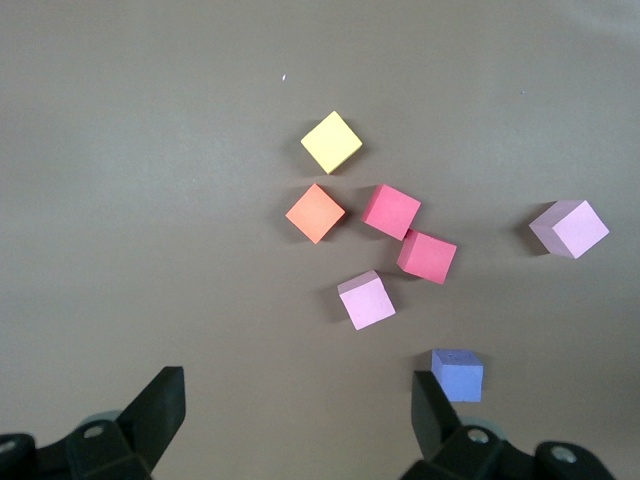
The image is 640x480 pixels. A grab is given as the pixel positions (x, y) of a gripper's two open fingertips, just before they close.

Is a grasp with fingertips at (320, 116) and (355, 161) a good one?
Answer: Yes

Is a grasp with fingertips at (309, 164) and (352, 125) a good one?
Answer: Yes

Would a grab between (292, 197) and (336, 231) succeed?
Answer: Yes

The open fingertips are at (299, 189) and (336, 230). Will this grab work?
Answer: Yes

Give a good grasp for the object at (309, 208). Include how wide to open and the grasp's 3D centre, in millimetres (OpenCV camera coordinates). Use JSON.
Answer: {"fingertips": [[295, 194], [335, 231]], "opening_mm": 80, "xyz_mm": [-11, -47, 577]}

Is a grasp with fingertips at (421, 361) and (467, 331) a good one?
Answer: No

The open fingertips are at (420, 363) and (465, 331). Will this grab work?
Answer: No

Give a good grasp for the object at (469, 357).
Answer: [[439, 385], [482, 355]]

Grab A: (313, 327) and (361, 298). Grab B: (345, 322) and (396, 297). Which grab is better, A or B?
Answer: B

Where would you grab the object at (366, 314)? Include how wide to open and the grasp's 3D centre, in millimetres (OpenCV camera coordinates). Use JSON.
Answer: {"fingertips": [[340, 309], [390, 286]], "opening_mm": 83, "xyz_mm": [64, 82, 592]}

